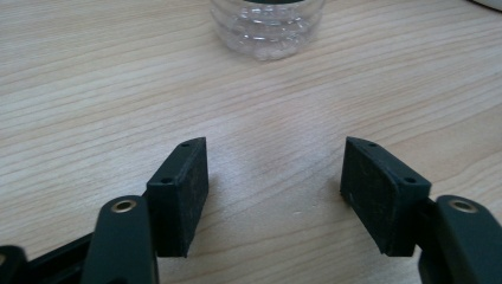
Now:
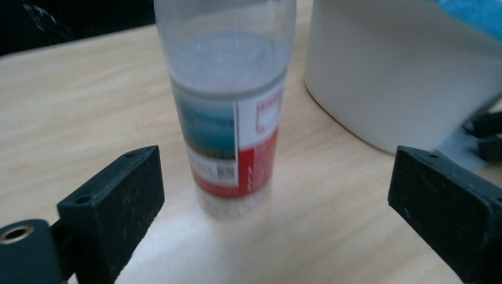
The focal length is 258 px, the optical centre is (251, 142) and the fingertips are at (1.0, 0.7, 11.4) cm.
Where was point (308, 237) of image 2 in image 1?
[368, 92]
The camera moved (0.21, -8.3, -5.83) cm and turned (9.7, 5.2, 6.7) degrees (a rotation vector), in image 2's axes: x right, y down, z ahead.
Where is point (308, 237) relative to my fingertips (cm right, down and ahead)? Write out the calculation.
In image 1: (368, 92)
Lens distortion: small
Corrected for the turn = (368, 92) rotated by (-9.7, -5.2, -6.7) degrees = (335, 126)
Parallax in y = 126 − 237 = -111 px
Pixels from centre = 126 − 142 = -16 px
Depth = (focal length × move down − pixels from centre × move ahead) ÷ parallax = (258 × (-8.3) − (-16) × (-5.83)) ÷ (-111) = (-2141.4 − 93.28) ÷ (-111) = -2234.68 ÷ (-111) = 20.1 cm
Right of the camera = (x − centre x) × depth ÷ focal length = (308 − 251) × 20.1 ÷ 258 = 4.4 cm
Down from the camera = (y − centre y) × depth ÷ focal length = (237 − 142) × 20.1 ÷ 258 = 7.4 cm
Offset = (right, down, depth) − fingertips = (4.4, 7.4, 20.1) − (1.0, 0.7, 11.4) = (3.4, 6.7, 8.7) cm
Between the fingers? no
